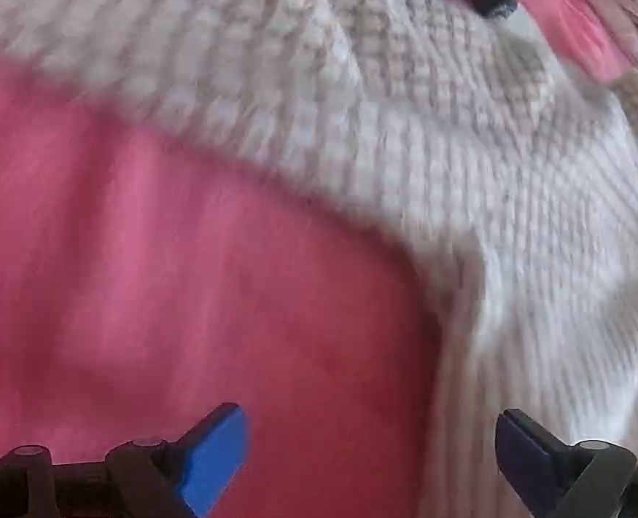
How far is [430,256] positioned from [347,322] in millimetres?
45

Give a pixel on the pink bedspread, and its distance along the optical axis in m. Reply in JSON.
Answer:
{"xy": [114, 285], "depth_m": 0.148}

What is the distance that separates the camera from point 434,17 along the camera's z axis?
0.255 m

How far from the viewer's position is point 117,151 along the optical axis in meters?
0.156

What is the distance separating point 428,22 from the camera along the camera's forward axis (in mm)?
251

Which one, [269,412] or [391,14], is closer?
[269,412]

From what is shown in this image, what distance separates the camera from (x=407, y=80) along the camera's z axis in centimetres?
22.2

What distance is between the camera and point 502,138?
10.04 inches

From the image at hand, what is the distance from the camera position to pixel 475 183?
0.230 meters

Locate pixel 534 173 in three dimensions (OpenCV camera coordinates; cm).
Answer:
(11.1, -4.6, 26.7)

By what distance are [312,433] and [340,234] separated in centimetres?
7.2

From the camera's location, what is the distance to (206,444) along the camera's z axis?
0.387 ft

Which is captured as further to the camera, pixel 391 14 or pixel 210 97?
pixel 391 14

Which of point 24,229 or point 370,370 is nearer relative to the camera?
point 24,229

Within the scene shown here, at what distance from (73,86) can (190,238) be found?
0.061m

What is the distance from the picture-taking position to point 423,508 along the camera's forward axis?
0.184m

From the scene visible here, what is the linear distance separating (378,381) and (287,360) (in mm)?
37

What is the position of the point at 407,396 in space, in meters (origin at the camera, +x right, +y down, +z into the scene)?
(0.033, 0.051, 0.197)
